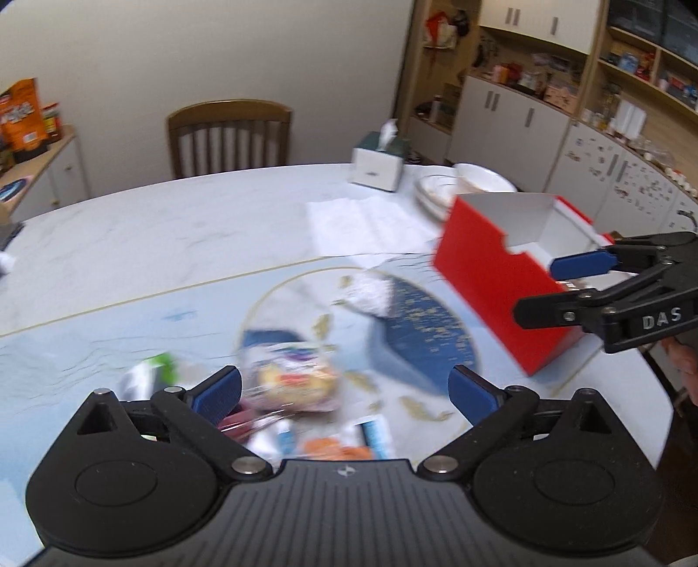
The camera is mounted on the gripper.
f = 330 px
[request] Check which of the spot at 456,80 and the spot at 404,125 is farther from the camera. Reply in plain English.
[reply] That would be the spot at 404,125.
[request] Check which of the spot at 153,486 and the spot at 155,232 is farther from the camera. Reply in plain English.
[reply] That would be the spot at 155,232.
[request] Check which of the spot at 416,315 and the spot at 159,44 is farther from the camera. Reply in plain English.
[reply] That would be the spot at 159,44.
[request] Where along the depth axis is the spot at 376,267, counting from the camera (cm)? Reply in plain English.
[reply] The camera is 41.8cm from the spot at 376,267.
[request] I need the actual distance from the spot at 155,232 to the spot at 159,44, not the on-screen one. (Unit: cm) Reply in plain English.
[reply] Around 84.5cm, point to point.
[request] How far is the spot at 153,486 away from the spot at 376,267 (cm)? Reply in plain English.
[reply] Just about 38.4cm.
